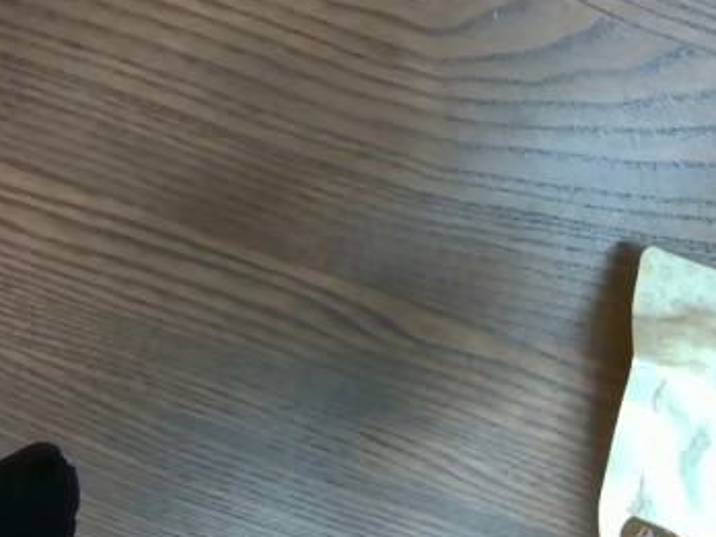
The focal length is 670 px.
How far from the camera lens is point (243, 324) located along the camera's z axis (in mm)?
265

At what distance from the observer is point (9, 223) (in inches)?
10.62

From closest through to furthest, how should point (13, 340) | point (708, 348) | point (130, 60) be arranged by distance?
1. point (708, 348)
2. point (130, 60)
3. point (13, 340)

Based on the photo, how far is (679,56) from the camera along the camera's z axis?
0.757 feet

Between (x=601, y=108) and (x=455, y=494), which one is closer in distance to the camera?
(x=601, y=108)

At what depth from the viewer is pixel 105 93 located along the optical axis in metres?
0.258

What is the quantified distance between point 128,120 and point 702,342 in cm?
22.9

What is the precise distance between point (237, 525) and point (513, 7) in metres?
0.228

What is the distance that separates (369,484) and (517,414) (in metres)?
0.065

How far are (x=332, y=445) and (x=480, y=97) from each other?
0.146 meters

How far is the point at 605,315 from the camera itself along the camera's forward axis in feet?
0.813

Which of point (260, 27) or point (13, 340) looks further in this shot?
point (13, 340)

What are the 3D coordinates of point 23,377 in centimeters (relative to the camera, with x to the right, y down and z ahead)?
(-13.1, 4.3, 27.9)

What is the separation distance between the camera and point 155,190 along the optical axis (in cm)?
26.1

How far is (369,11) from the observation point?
0.242 metres

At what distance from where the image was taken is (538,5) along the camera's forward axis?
0.769ft

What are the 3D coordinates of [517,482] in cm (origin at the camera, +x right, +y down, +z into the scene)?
(6.3, 8.5, 26.1)

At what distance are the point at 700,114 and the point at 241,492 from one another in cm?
23.0

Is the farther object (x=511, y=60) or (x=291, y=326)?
(x=291, y=326)

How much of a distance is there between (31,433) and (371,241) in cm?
15.7

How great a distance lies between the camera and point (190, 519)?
0.918 feet

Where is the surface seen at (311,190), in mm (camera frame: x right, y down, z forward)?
(-17, -30, 254)

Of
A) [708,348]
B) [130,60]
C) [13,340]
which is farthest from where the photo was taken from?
[13,340]
